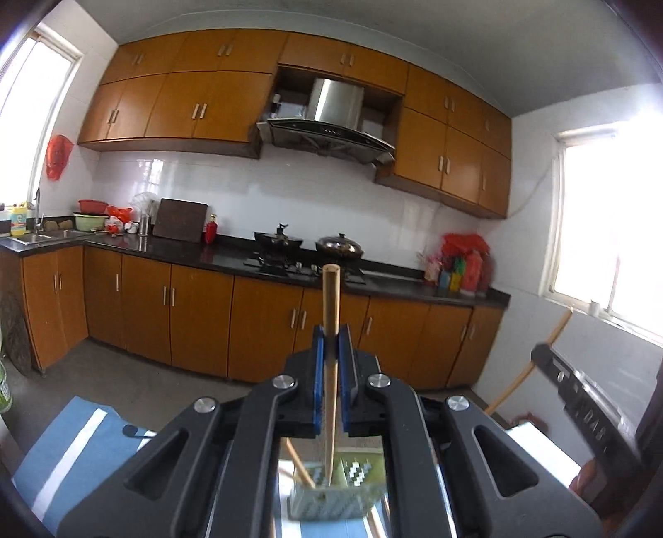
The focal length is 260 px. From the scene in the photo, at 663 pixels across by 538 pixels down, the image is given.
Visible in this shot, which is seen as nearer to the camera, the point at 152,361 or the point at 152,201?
the point at 152,361

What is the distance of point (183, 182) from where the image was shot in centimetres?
165.9

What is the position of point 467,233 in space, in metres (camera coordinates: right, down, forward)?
(1.269, -0.341, 2.110)

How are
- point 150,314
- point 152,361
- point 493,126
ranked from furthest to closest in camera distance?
point 493,126
point 152,361
point 150,314

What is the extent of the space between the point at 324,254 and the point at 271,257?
334mm

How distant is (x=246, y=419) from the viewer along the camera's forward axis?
0.06 m

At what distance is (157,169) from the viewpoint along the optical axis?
1596 mm

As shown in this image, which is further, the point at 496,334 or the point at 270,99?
the point at 496,334

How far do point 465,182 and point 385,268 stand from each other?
94.0cm

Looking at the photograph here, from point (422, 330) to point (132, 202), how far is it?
7.770 feet

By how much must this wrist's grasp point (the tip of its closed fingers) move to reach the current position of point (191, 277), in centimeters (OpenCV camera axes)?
(-76.5, 0.7, 111.7)

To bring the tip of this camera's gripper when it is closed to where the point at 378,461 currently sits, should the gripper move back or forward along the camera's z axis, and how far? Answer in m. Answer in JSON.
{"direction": "forward", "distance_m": 0.150}

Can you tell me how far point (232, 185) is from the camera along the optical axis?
5.685 ft

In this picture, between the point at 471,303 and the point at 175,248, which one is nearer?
the point at 175,248

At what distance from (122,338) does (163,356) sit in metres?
0.34

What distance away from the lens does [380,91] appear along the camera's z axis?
1.46 m

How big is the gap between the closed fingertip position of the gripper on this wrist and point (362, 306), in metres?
1.33

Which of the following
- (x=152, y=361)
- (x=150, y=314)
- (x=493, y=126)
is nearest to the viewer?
(x=150, y=314)

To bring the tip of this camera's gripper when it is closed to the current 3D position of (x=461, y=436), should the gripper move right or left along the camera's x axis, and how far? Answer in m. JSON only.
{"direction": "right", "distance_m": 0.037}

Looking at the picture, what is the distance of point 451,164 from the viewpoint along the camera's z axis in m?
1.59

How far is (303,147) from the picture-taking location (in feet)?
5.54

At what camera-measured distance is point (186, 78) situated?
3.827ft

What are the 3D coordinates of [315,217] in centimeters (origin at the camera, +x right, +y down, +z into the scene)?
(-11.8, -39.2, 187.4)

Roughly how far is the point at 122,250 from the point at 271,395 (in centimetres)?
164.0

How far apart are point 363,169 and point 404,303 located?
107.8cm

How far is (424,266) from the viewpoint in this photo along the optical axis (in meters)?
2.08

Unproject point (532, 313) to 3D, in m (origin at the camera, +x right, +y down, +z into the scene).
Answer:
(1.436, 0.311, 1.380)
